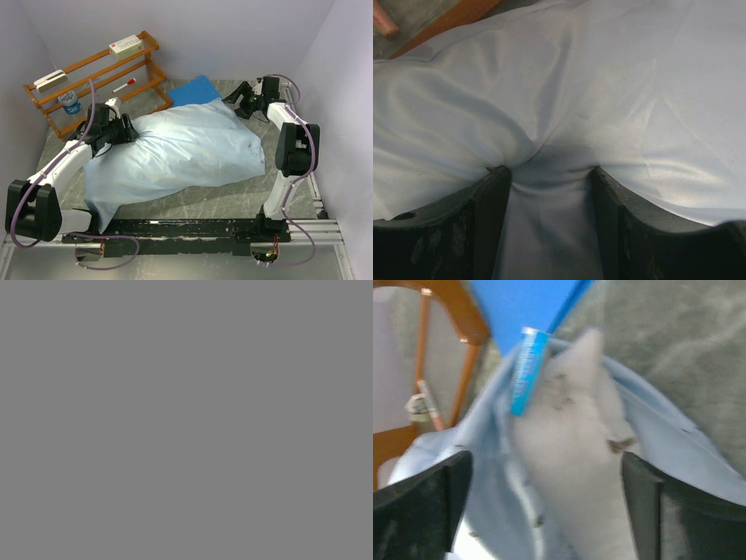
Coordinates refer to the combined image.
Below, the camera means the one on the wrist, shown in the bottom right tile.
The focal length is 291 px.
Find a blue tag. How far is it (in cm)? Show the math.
Position in the image: (527, 371)
Edges: (516, 370), (537, 374)
Size in the image = sqrt((537 - 516)^2 + (374 - 370)^2) = 21 px
Real size ≈ 1.3 cm
Distance = focal length * real size / size in the image = 291 * 1.3 / 21 = 18.0 cm
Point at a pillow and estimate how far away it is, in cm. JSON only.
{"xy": [577, 449], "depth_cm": 15.8}
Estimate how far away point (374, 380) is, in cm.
75.8
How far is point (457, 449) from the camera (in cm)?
15.1
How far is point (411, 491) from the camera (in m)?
0.088
